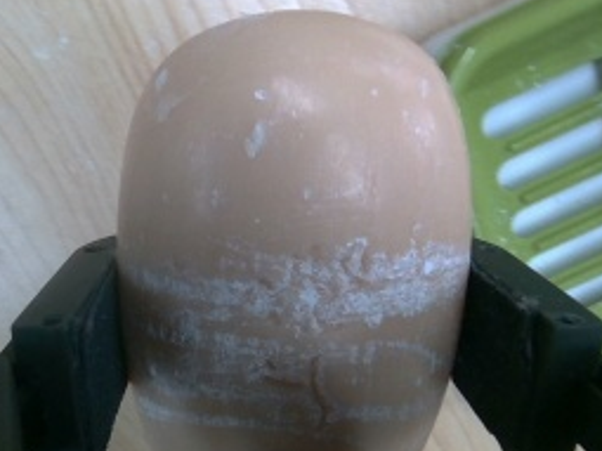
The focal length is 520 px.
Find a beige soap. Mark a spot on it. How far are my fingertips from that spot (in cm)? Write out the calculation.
Where the fingertips would meet: at (297, 284), depth ≈ 11.2 cm
Beige soap: at (293, 201), depth ≈ 7.0 cm
Forward = object depth - fingertip depth = 7.0 - 11.2 = -4.2 cm
Right of the fingertips ≈ -0.4 cm
Down from the fingertips ≈ -1.4 cm
Total distance = sqrt(forward^2 + right^2 + down^2) = sqrt((-4.2)^2 + (-0.4)^2 + (-1.4)^2) = 4.4 cm
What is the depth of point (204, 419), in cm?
8.3
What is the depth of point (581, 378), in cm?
7.0
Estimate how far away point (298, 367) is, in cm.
7.7
